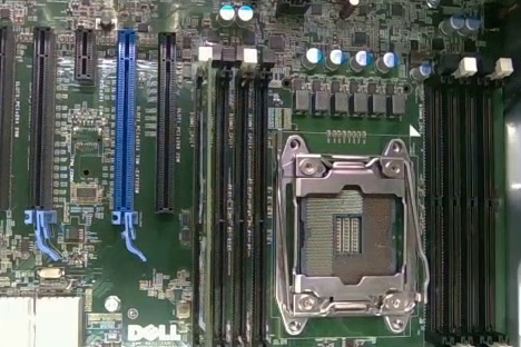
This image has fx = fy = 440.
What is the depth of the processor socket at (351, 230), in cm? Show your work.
True size ≈ 8.4 cm
Endpoints: (351, 156), (351, 315)
Apparent size = 315 - 156 = 159 px
Distance = focal length · true size / apparent size = 440 · 8.4 / 159 = 23.2 cm
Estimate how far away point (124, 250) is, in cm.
22.4
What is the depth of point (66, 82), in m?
0.225
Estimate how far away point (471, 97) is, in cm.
23.7
